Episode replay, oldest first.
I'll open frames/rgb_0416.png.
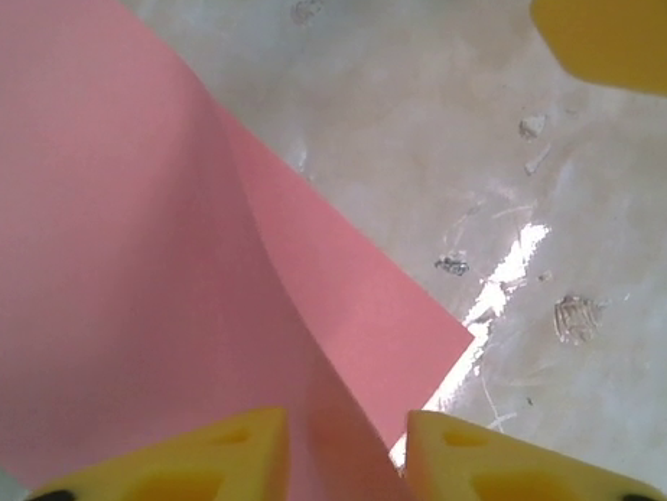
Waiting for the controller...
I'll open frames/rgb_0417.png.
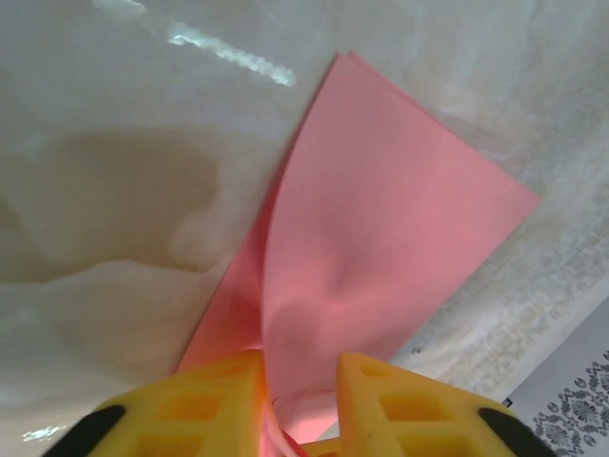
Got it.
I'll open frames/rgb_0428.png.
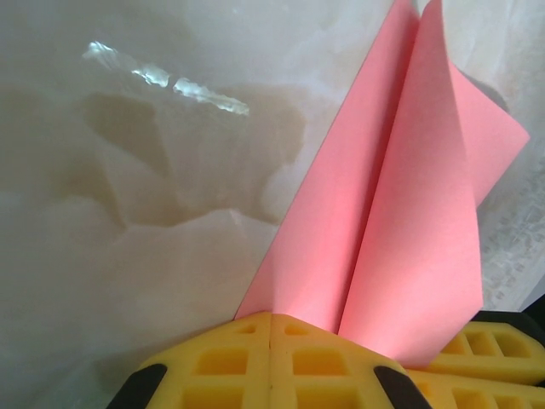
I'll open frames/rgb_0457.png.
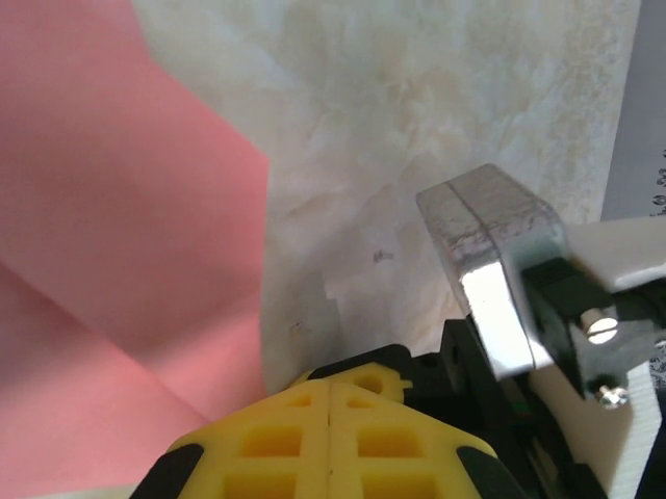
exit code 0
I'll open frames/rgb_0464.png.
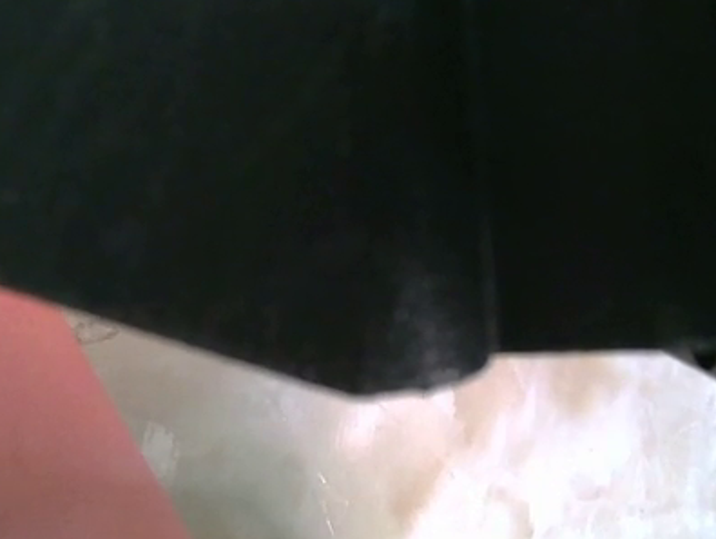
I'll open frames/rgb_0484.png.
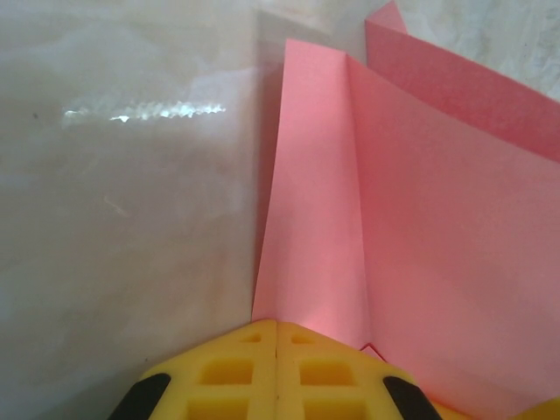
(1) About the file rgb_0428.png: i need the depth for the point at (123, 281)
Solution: Approx. 0.061 meters
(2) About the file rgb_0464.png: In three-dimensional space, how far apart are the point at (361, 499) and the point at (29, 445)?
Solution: Approx. 0.052 meters
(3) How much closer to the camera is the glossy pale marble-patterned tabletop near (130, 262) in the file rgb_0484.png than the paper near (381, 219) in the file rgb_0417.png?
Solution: 0.031 meters
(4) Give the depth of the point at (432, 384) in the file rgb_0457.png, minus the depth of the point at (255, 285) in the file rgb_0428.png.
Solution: 0.039 meters
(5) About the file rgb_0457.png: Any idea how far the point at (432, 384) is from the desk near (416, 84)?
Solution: Approx. 0.124 meters
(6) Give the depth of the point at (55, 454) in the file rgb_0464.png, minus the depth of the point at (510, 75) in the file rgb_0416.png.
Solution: -0.086 meters
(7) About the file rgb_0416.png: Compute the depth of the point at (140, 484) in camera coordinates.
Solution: Approx. 0.071 meters
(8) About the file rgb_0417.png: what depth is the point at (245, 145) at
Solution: Approx. 0.063 meters
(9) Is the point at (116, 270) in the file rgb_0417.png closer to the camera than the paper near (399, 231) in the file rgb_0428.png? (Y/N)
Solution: Y
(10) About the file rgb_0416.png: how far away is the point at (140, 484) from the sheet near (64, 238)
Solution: Approx. 0.082 meters
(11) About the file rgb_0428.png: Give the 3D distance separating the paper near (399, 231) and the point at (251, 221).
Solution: Approx. 0.043 meters
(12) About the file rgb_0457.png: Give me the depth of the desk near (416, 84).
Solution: Approx. 0.175 meters
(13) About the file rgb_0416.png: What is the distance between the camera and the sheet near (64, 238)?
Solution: Approx. 0.135 meters
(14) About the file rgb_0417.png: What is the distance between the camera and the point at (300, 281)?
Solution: Approx. 0.091 meters
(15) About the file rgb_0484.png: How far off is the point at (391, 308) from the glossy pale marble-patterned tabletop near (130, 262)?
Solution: Approx. 0.076 meters
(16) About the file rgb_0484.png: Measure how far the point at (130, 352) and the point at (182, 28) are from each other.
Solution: Approx. 0.062 meters
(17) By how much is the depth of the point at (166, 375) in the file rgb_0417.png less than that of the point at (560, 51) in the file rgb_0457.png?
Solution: 0.200 meters
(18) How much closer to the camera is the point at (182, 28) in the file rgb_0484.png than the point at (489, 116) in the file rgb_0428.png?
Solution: 0.049 meters
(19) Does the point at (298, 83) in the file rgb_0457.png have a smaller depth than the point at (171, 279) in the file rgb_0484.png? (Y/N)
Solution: N
